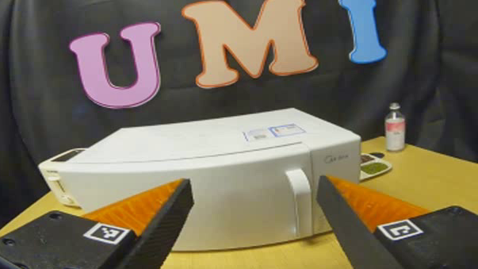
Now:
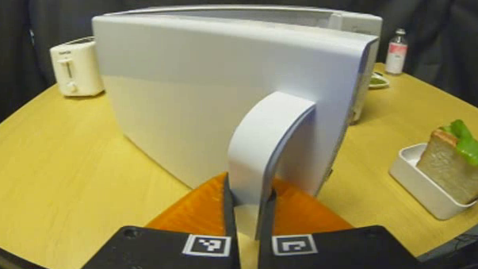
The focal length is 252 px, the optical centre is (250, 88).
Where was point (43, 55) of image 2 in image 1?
[37, 166]
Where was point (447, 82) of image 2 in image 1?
[454, 135]
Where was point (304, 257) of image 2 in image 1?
on the gripper
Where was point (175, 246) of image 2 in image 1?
on the gripper
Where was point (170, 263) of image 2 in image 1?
on the gripper
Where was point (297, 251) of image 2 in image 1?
on the gripper
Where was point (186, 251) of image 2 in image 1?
on the gripper
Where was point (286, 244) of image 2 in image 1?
on the gripper
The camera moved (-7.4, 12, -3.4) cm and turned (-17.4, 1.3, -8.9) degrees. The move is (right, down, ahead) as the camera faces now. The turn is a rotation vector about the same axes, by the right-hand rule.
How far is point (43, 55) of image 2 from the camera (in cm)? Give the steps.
Same point in image 1: (37, 166)
Lens distortion: too large to triangulate
Depth ≈ 69.1 cm
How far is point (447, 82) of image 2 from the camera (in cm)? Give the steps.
Same point in image 1: (454, 135)
Lens distortion: too large to triangulate
Depth ≈ 82.3 cm
